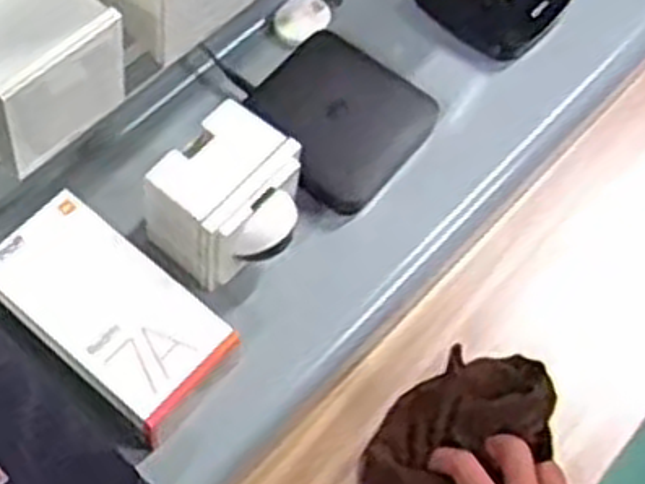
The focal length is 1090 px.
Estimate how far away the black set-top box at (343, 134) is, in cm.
80.0
